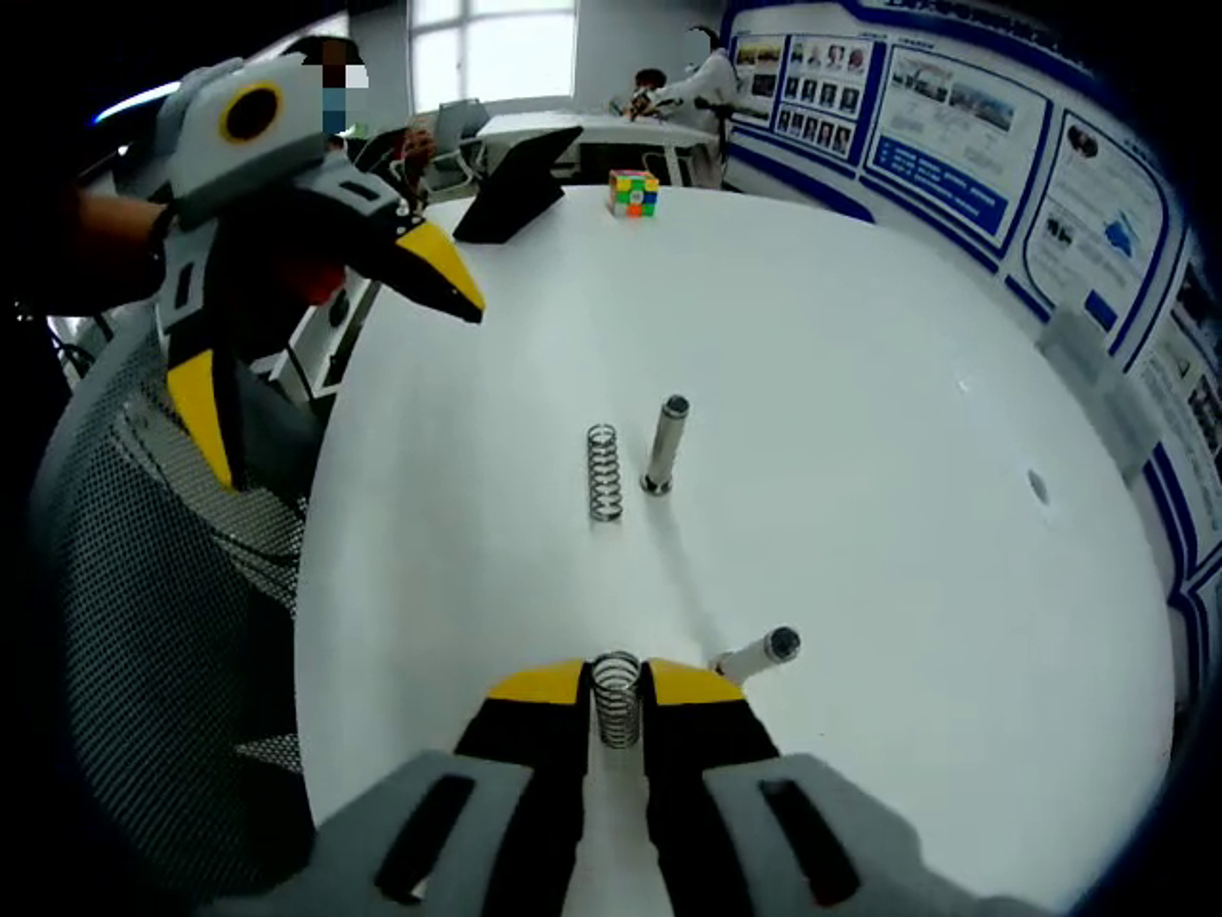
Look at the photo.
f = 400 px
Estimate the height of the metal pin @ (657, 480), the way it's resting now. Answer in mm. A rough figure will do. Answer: ~58 mm
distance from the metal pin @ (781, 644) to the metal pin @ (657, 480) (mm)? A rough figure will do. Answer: ~106 mm
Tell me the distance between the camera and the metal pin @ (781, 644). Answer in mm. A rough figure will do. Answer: ~106 mm
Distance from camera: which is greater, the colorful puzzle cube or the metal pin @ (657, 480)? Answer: the colorful puzzle cube
